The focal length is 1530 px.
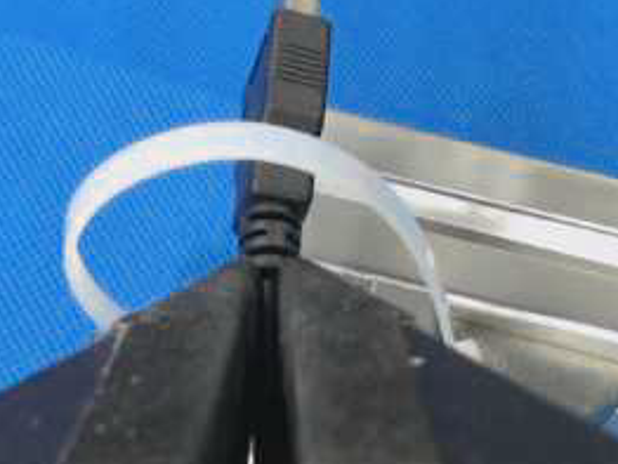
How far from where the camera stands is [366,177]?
15.8 centimetres

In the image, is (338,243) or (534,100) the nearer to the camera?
(338,243)

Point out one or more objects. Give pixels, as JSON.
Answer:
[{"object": "wire", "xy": [284, 81]}]

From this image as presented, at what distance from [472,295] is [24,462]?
0.418 feet

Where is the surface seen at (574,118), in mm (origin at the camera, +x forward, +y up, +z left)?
(276, 20, -48)

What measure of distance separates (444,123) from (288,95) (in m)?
0.117

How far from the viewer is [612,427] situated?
0.757 ft

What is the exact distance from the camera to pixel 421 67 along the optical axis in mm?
276

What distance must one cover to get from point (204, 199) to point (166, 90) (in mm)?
23

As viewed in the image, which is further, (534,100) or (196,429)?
(534,100)

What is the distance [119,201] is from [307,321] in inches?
4.86

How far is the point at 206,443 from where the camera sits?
0.108 meters

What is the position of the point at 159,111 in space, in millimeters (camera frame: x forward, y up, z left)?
(259, 20, 25)

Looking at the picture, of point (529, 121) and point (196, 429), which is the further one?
point (529, 121)

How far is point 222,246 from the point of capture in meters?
0.246

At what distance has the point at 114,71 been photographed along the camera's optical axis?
0.859 feet

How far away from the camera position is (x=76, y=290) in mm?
172

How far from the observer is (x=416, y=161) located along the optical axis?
0.228m
